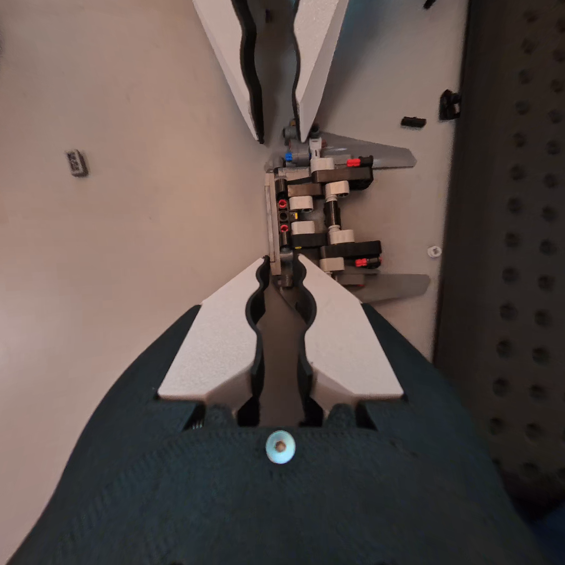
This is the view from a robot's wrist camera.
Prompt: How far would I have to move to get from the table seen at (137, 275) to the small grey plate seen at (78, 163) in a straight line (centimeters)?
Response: Straight line: 8.4 centimeters.

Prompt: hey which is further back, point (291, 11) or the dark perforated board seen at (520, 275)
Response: That's point (291, 11).

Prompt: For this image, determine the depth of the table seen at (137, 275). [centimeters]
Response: Close to 15.7 centimeters.

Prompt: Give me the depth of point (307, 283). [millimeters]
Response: Close to 106 millimeters.

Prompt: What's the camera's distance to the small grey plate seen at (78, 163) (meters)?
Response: That's 0.157 meters.

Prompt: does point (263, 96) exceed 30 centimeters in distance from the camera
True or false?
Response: False

